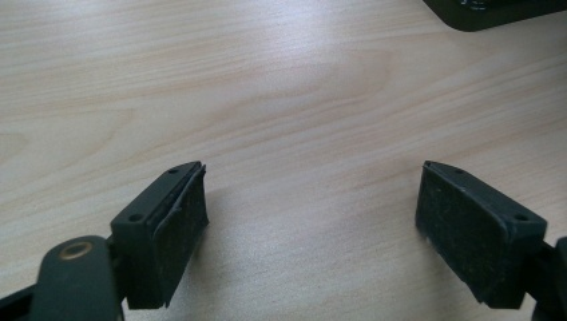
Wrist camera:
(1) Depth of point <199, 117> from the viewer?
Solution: 12.7 centimetres.
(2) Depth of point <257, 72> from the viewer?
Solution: 14.0 centimetres.
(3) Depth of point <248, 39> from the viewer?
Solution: 15.1 centimetres.
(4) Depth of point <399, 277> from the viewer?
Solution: 9.6 centimetres.
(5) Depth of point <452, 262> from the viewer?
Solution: 7.5 centimetres.
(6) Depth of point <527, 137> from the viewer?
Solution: 12.3 centimetres.
